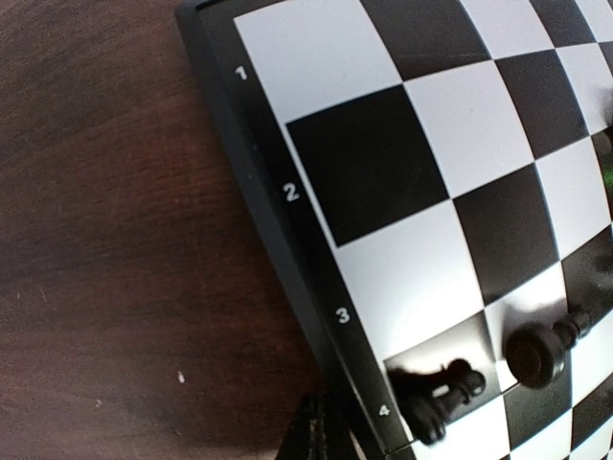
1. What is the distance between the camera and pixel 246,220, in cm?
~8.8 cm.
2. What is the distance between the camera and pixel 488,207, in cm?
~7.7 cm.
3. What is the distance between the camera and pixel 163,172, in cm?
~8.5 cm.
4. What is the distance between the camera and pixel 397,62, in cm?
~7.2 cm.
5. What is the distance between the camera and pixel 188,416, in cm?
~9.2 cm.
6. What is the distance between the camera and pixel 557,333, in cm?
~7.9 cm.
